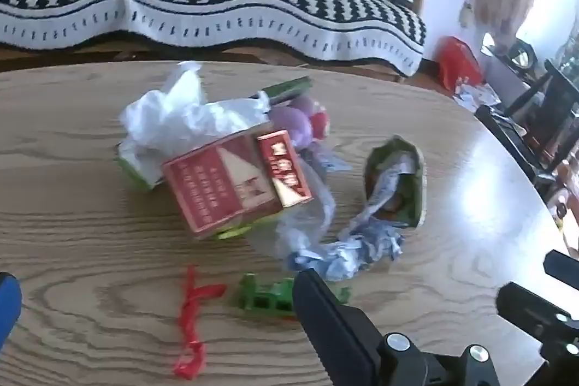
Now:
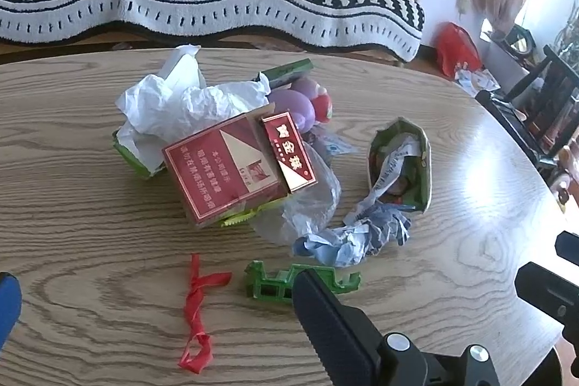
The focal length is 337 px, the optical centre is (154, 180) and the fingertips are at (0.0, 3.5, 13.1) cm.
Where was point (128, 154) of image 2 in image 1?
[129, 167]
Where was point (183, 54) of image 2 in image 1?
[185, 70]
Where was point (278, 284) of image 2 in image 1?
[270, 297]
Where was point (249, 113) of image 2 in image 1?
[247, 131]
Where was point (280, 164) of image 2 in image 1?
[275, 181]
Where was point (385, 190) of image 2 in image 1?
[379, 206]
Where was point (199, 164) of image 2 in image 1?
[197, 179]
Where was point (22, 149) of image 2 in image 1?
[26, 158]
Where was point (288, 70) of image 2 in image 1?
[286, 88]
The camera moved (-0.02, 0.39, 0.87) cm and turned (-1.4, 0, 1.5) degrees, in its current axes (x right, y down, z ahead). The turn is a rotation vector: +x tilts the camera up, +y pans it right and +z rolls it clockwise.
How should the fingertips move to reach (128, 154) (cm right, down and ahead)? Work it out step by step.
In image 1: (129, 167)
Lens distortion: small
With the camera's turn undone = (129, 167) rotated by (1.4, 0, -1.5) degrees = (129, 159)
Disparity in y = 159 - 154 = 5 px, too small to triangulate
Depth by eye: about 25.1 cm
Right of the camera = (x - centre x) * depth / focal length = (128 - 154) * 25.1 / 337 = -1.9 cm
Down from the camera = (y - centre y) * depth / focal length = (154 - 180) * 25.1 / 337 = -1.9 cm
From the fingertips = (right, down, depth) - fingertips = (-1.9, -1.9, 25.1) - (0.0, 3.5, 13.1) = (-1.9, -5.4, 12.0) cm
Would closing now pinch that exact spot? no
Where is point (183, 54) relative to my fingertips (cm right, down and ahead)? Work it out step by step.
In image 1: (185, 70)
Lens distortion: small
With the camera's turn undone = (185, 70) rotated by (1.4, 0, -1.5) degrees = (182, 60)
Disparity in y = 60 - 54 = 6 px, too small to triangulate
Depth by eye: about 26.8 cm
Right of the camera: about 2.5 cm
Down from the camera: about -10.5 cm
From the fingertips = (right, down, depth) - fingertips = (2.5, -10.5, 26.8) - (0.0, 3.5, 13.1) = (2.5, -14.0, 13.7) cm
Would closing now pinch that exact spot? no
